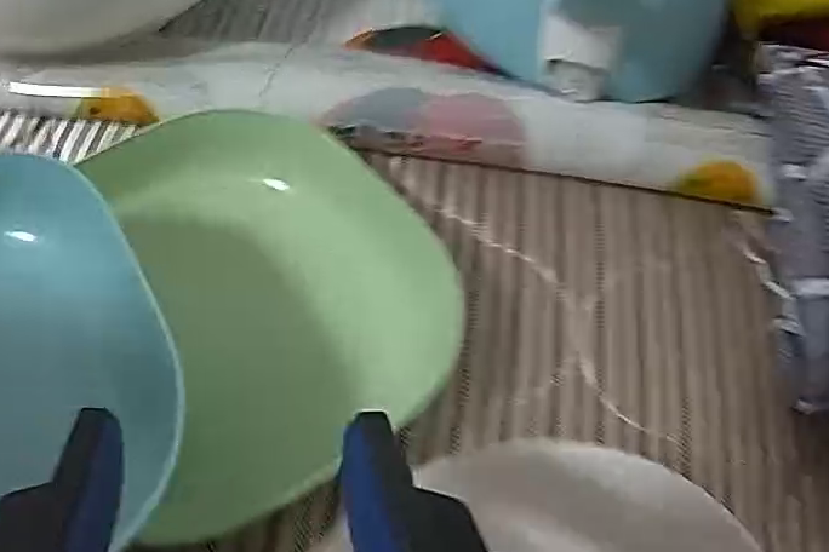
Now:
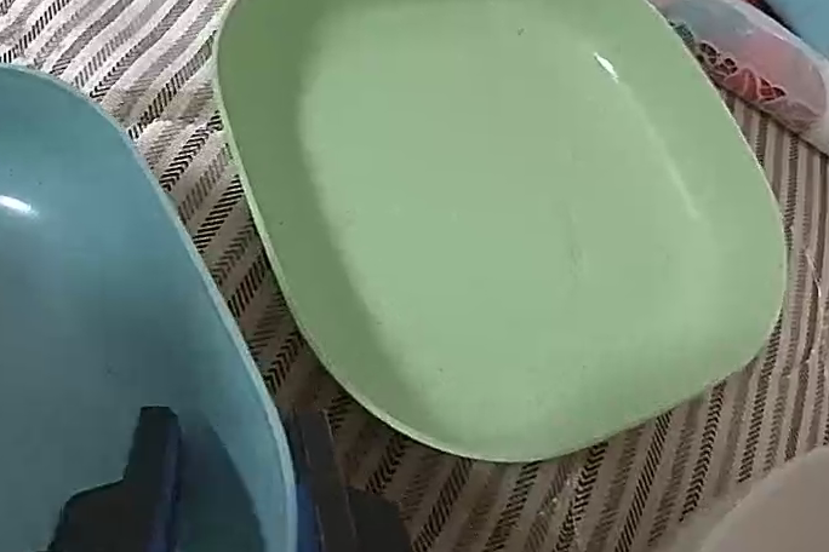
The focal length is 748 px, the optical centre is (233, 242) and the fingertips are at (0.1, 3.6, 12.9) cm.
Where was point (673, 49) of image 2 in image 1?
[335, 159]
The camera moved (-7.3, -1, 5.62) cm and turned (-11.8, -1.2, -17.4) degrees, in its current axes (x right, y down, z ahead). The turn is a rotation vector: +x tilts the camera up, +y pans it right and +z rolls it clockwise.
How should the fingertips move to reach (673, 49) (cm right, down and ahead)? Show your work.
Match in image 1: (335, 159)
Lens distortion: too large to triangulate
Estimated depth ≈ 18.7 cm
Right of the camera ≈ 13.0 cm
Down from the camera ≈ -5.7 cm
From the fingertips = (right, down, depth) − fingertips = (13.0, -5.7, 18.7) − (0.1, 3.6, 12.9) = (12.9, -9.3, 5.8) cm
Between the fingers? no
